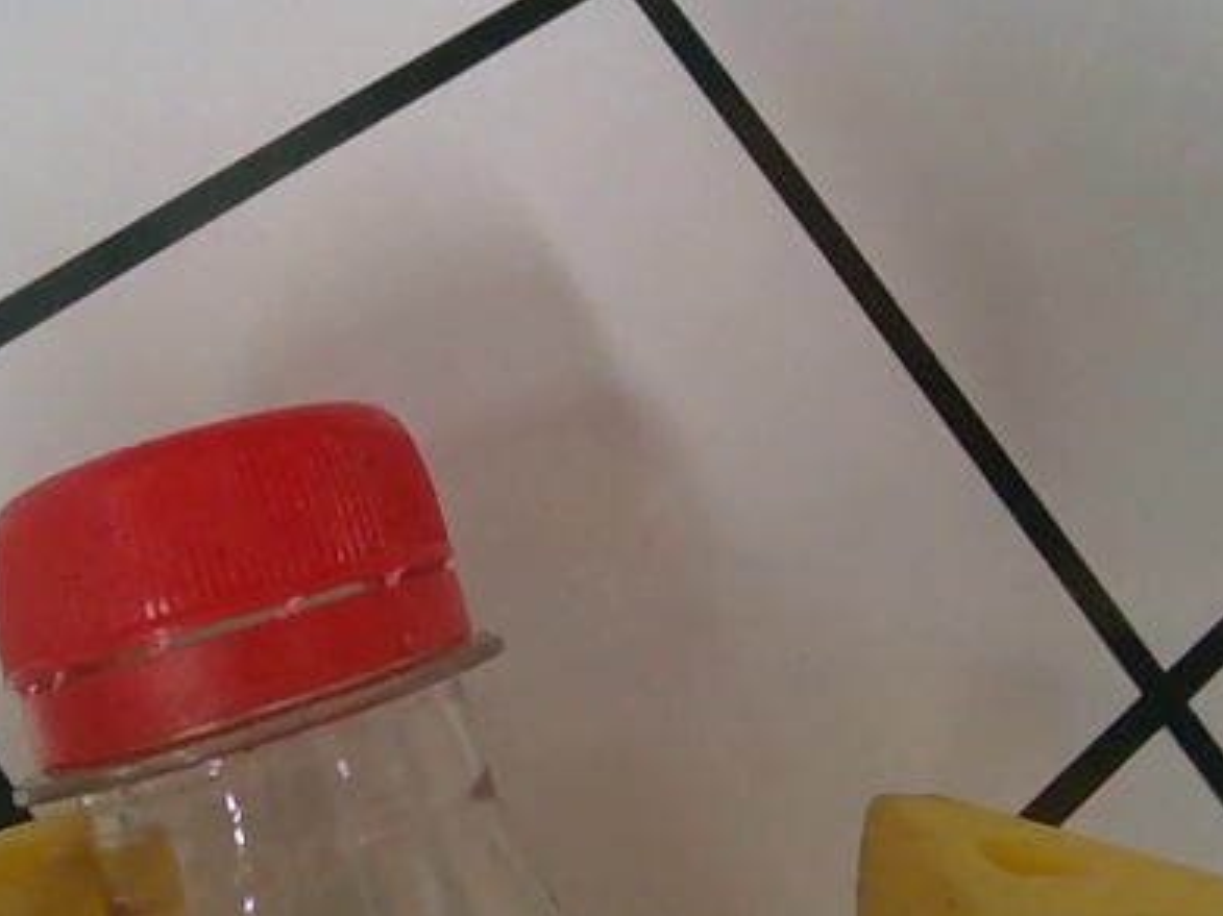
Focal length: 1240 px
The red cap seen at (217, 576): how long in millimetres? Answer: Physically, the red cap seen at (217, 576) is about 29 mm in length.
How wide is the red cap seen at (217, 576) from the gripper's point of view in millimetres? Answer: The red cap seen at (217, 576) has a width of 18 mm.
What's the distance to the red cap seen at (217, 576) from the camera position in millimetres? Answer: Along the camera's viewing axis, the red cap seen at (217, 576) is 75 mm out.
